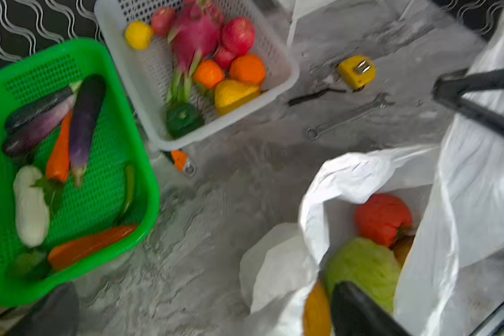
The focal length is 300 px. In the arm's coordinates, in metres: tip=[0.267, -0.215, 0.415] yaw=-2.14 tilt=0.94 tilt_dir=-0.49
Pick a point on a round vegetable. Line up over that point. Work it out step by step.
Round vegetable: at (384, 217)
Where the gripper would land: (232, 295)
Error right in the image ≈ 0.224 m
Error up in the image ≈ 0.093 m
Image right, in the arm's axes = (cos(yaw), sin(yaw)) = (cos(-2.14), sin(-2.14)) = (-0.539, -0.842)
Image up, in the arm's axes = (-sin(yaw), cos(yaw)) = (0.842, -0.539)
Move = error right × image right + error up × image up = 0.224 × (-0.539, -0.842) + 0.093 × (0.842, -0.539) = (-0.042, -0.239) m
New position = tip + move = (0.267, -0.215) + (-0.042, -0.239) = (0.225, -0.454) m
Distance to move = √((-0.042)² + (-0.239)²) = 0.243 m
Lined up already (within 0.02 m)? 0.243 ≥ 0.02, so no
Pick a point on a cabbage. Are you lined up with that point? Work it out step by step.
Cabbage: at (362, 269)
Where the gripper would land: (232, 295)
Error right in the image ≈ 0.173 m
Error up in the image ≈ 0.027 m
Image right, in the arm's axes = (cos(yaw), sin(yaw)) = (cos(-2.14), sin(-2.14)) = (-0.539, -0.842)
Image up, in the arm's axes = (-sin(yaw), cos(yaw)) = (0.842, -0.539)
Move = error right × image right + error up × image up = 0.173 × (-0.539, -0.842) + 0.027 × (0.842, -0.539) = (-0.071, -0.160) m
New position = tip + move = (0.267, -0.215) + (-0.071, -0.160) = (0.196, -0.375) m
Distance to move = √((-0.071)² + (-0.160)²) = 0.175 m
Lined up (within 0.02 m)? 0.175 ≥ 0.02, so no
